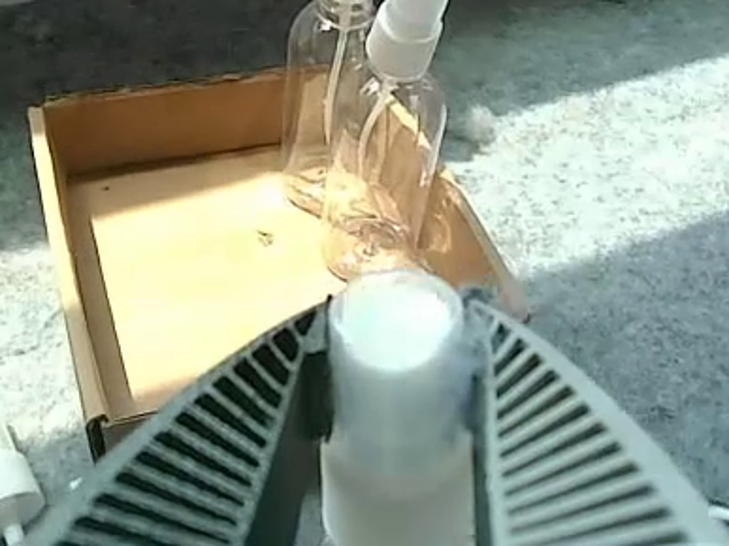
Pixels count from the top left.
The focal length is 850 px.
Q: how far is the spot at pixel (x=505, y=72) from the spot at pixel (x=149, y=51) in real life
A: 19.2 centimetres
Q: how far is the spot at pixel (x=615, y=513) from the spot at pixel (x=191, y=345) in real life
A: 24.9 centimetres
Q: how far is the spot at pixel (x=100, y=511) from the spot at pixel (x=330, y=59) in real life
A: 25.7 centimetres
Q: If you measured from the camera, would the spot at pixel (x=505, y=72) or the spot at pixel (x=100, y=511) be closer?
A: The spot at pixel (x=100, y=511)
